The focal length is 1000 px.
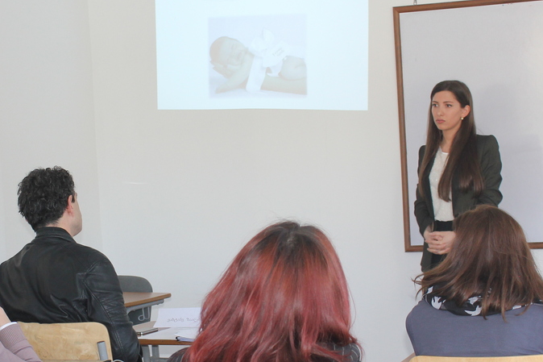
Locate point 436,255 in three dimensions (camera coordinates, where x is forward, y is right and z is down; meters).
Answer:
(5.35, 0.85, 0.39)

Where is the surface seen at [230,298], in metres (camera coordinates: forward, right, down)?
(1.62, -0.07, 0.19)

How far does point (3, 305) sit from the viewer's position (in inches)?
147

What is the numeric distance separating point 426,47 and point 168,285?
210 cm

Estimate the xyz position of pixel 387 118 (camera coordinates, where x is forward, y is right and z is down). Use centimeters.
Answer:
(573, 64, -35)

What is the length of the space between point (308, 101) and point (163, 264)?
4.49 feet

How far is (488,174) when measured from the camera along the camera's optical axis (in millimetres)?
5423

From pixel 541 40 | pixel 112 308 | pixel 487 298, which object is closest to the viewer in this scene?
pixel 487 298

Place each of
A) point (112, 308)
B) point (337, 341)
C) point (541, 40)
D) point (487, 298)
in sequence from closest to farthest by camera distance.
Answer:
point (337, 341) < point (487, 298) < point (112, 308) < point (541, 40)

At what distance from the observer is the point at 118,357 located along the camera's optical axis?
3629mm

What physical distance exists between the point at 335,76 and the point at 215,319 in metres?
4.24

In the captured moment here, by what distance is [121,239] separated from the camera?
20.7 feet

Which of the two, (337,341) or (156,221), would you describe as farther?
(156,221)

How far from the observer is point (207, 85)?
596cm

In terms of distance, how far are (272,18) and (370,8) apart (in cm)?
54

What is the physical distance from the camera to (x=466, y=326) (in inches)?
113

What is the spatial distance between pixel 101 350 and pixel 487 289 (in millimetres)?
1297

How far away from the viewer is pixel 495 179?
541 cm

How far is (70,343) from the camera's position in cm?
341

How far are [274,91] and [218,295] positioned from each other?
4267 mm

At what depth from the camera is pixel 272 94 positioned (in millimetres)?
5859

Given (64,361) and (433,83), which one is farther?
(433,83)

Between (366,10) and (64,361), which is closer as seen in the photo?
(64,361)
